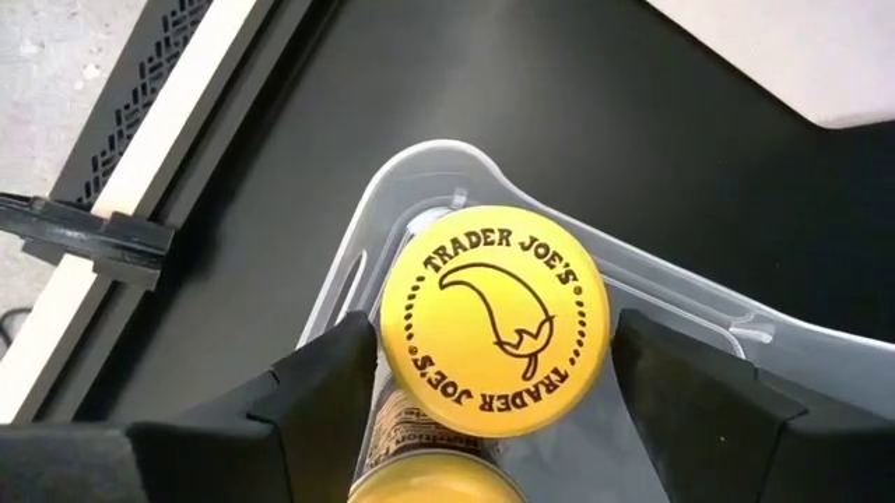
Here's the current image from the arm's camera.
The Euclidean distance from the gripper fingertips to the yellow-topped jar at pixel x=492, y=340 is 1.7 centimeters.
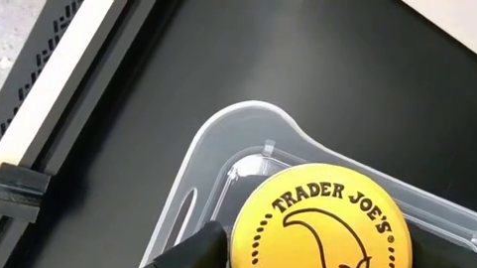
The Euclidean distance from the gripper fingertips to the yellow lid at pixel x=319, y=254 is 2.5 centimeters.
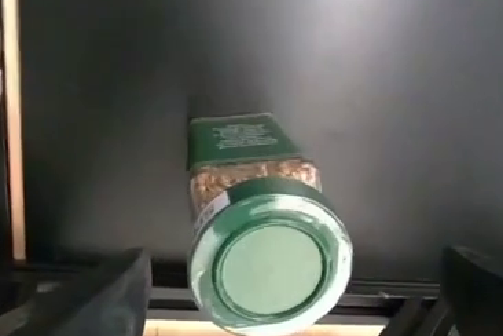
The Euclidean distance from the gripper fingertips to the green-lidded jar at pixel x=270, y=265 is 1.2 centimeters.
